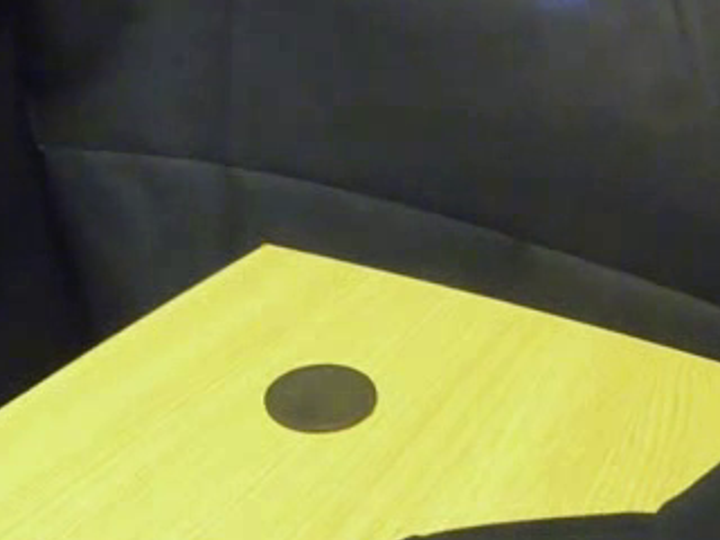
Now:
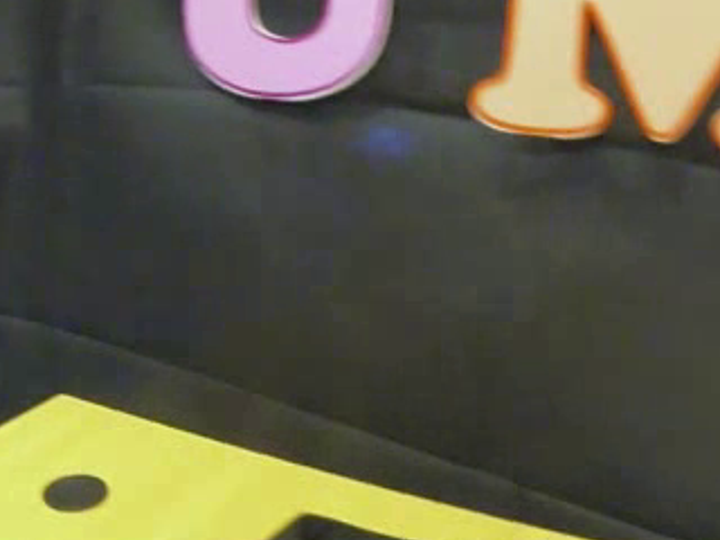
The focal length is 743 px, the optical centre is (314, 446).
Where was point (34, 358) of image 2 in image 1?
[213, 209]
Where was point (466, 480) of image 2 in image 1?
out of view
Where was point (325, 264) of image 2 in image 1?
[651, 67]
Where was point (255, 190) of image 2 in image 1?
out of view
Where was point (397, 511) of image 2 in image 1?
out of view
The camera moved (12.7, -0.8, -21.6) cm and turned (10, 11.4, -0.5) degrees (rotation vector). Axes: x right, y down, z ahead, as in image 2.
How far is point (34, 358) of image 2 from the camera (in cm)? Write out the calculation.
Match in image 1: (213, 209)
Lens distortion: too large to triangulate
Depth ≈ 92.6 cm
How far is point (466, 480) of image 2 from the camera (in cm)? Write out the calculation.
Match in image 1: out of view, so can't triangulate
Depth ≈ 71.7 cm
